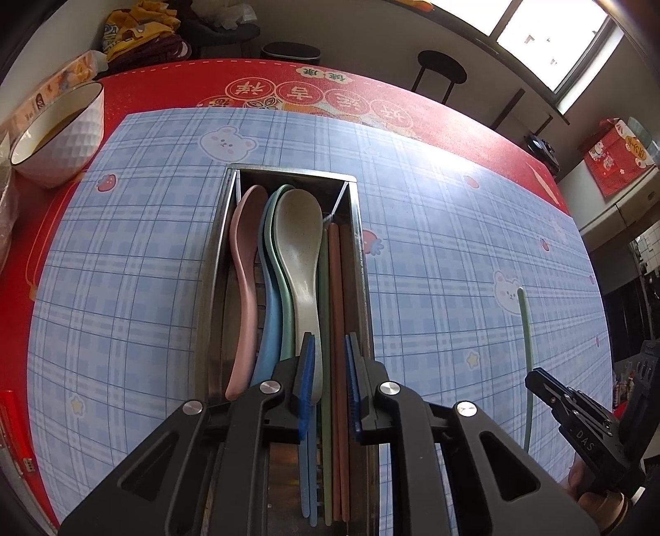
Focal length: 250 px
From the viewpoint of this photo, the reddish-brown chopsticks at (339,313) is seventeen centimetres away.
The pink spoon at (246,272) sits fifteen centimetres from the camera.
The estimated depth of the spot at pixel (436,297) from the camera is twenty-one centimetres.
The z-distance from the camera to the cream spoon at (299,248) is seventeen centimetres.
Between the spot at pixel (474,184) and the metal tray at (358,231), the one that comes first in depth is the metal tray at (358,231).
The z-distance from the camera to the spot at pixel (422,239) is twenty-three centimetres.
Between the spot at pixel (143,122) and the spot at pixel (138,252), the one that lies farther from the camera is the spot at pixel (143,122).
